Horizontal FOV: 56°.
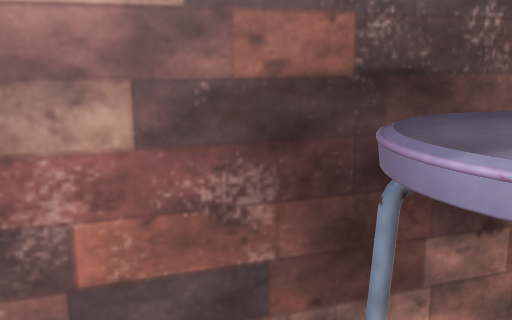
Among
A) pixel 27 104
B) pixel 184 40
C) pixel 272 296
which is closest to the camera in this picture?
pixel 27 104

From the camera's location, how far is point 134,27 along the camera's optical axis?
477 mm

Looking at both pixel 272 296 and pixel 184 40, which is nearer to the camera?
pixel 184 40

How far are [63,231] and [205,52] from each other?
23.4cm

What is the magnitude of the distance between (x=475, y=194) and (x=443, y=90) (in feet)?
1.239

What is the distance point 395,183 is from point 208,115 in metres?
0.208

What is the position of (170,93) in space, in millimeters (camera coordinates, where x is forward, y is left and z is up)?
(501, 89, 69)

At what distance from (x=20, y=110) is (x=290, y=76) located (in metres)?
0.279

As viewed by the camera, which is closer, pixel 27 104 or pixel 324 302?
pixel 27 104

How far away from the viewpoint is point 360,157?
1.943 ft

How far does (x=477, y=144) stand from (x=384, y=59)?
0.266 metres

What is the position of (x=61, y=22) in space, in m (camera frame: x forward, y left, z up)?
(0.455, 0.183, 0.129)

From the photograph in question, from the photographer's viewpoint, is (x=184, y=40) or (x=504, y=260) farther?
(x=504, y=260)

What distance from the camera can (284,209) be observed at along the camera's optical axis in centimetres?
57.0

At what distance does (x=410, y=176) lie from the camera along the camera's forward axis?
1.055ft

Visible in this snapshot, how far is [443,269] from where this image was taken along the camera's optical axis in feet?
2.200

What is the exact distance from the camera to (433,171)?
0.297 meters

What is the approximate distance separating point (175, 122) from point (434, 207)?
0.365m

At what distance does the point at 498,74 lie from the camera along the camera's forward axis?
2.101ft

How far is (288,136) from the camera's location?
555 millimetres

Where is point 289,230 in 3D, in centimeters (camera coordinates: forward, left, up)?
(57.8, -4.0, -8.4)

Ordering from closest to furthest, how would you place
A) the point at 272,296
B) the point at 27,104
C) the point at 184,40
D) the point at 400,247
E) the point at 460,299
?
the point at 27,104 → the point at 184,40 → the point at 272,296 → the point at 400,247 → the point at 460,299

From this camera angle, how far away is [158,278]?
533 millimetres
